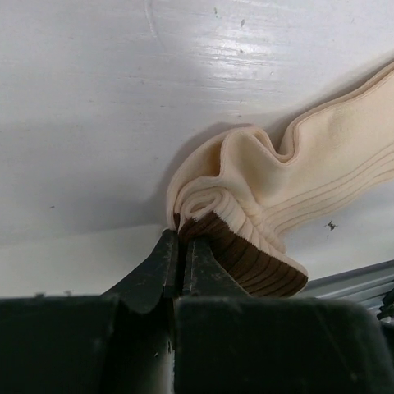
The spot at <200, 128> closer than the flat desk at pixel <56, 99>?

No.

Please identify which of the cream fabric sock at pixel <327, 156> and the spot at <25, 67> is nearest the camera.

The spot at <25, 67>.

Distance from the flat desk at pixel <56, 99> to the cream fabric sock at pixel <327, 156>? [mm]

117 mm.

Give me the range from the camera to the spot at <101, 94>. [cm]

10.4 cm.

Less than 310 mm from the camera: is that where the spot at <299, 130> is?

Yes.

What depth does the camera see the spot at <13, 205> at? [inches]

4.7 in.

